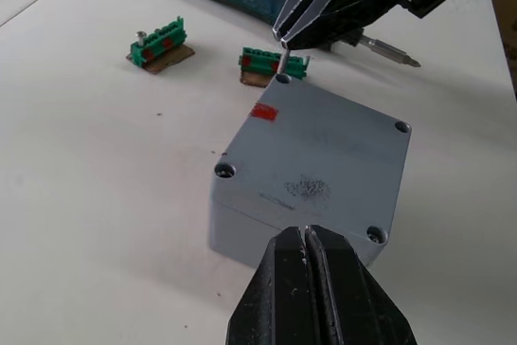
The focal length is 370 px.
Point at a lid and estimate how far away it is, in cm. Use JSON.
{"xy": [329, 157], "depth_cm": 15.7}
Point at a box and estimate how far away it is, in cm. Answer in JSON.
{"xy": [310, 188], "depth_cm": 14.6}
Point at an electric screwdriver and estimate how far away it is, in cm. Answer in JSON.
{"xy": [384, 48], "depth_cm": 31.5}
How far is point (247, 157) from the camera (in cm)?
15.0
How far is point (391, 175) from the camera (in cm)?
15.7
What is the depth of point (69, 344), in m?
0.149
